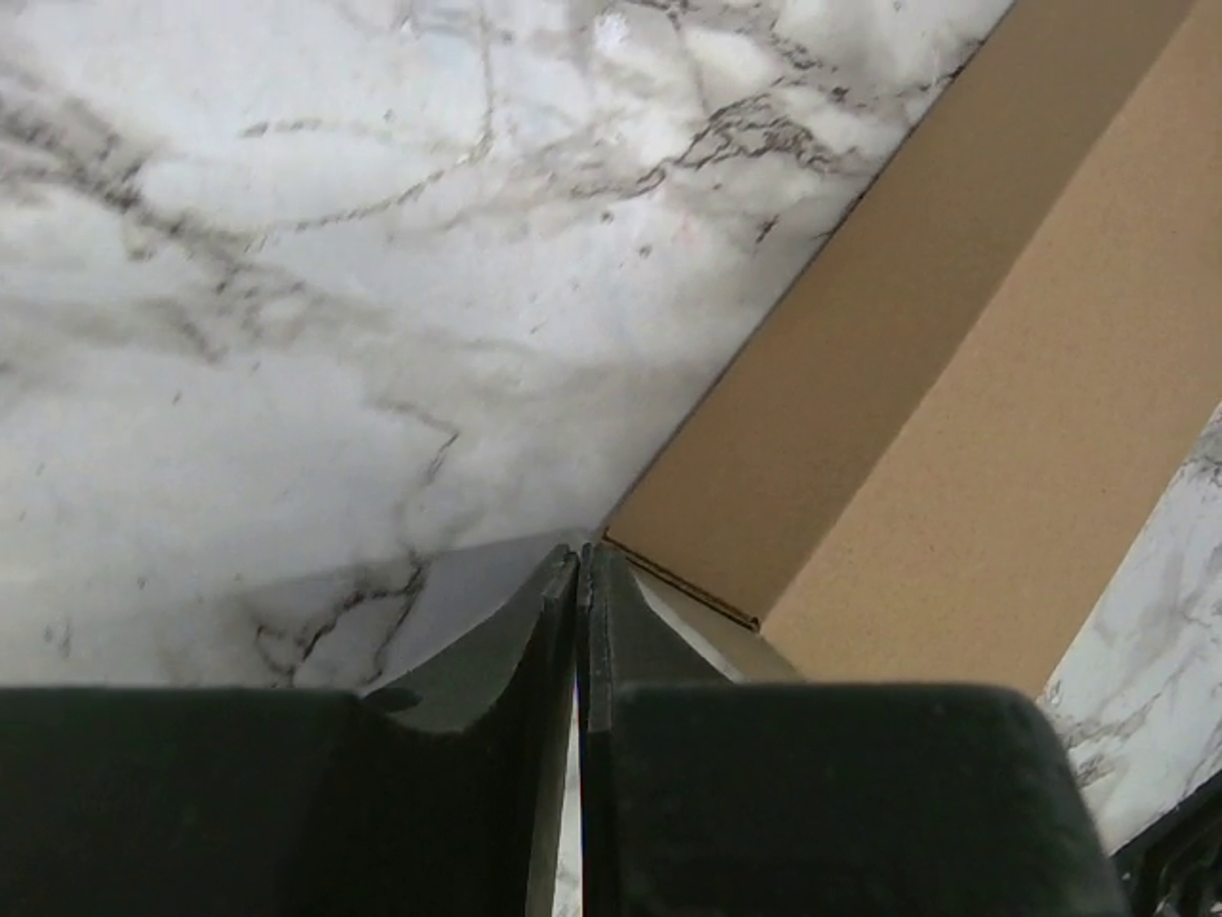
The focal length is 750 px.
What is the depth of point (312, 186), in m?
0.12
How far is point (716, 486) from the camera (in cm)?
14.6
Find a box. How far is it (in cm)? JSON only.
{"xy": [919, 476], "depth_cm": 13.1}
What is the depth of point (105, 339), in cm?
10.8
